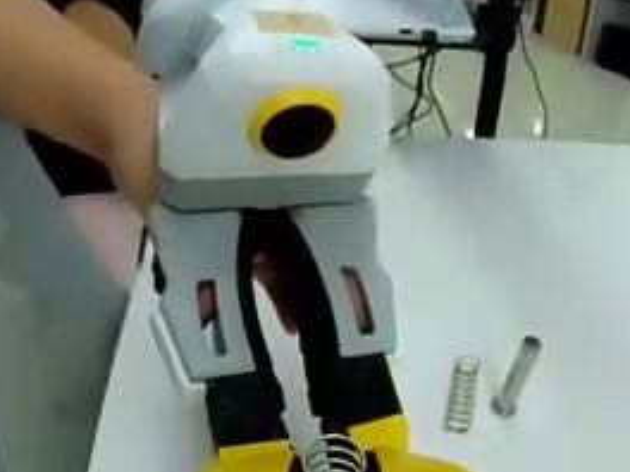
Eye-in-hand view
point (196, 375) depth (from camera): 14.7cm
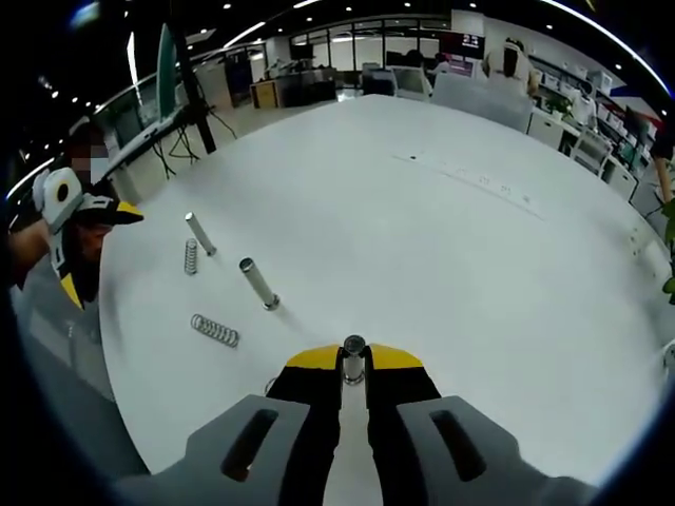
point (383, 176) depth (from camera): 33.0cm
